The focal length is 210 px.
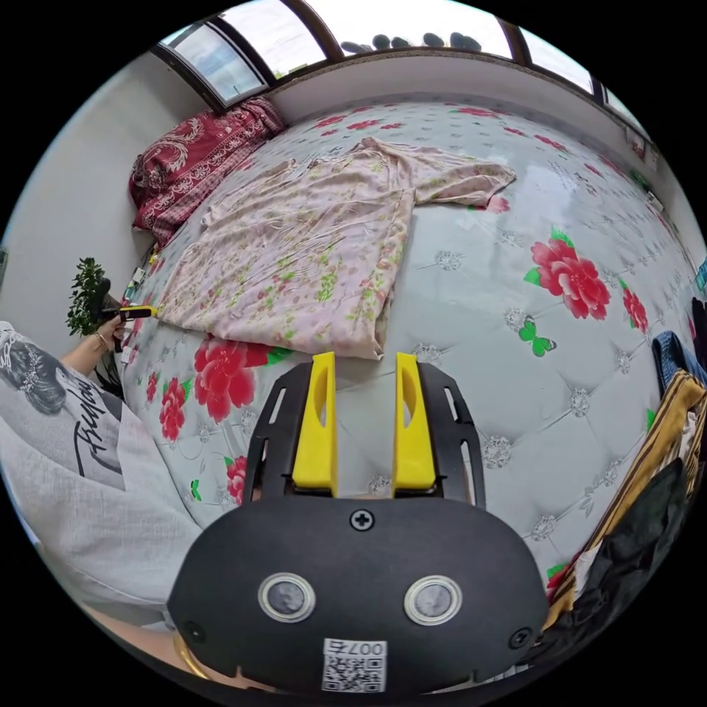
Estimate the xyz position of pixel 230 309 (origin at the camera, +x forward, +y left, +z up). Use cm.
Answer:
(31.4, 21.6, 8.8)

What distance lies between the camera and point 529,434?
0.15 metres

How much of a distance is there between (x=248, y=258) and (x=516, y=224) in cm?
47.3

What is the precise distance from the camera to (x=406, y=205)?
0.26 meters

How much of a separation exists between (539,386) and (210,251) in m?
0.72

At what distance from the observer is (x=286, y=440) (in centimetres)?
7.2

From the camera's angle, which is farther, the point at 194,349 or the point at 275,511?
the point at 194,349

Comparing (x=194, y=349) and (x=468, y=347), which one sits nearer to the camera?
(x=468, y=347)

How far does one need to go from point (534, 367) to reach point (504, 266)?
0.428 ft

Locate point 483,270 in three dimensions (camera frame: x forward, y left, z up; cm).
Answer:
(20.9, -15.8, 11.0)

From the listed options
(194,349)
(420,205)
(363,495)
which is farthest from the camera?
(194,349)

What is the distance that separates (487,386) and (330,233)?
30.9 centimetres

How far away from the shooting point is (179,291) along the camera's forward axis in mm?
439

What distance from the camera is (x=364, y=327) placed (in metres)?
0.20

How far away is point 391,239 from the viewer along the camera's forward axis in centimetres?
23.9

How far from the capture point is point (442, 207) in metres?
0.25

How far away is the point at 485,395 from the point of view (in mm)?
174

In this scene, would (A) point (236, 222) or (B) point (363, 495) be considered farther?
(A) point (236, 222)

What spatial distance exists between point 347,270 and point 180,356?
0.38m

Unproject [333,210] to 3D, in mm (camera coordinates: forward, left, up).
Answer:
(313, 38, 271)

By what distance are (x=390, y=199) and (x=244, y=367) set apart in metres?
0.35

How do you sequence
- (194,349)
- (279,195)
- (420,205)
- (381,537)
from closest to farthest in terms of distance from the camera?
1. (381,537)
2. (420,205)
3. (194,349)
4. (279,195)

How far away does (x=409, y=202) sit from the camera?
0.863 ft
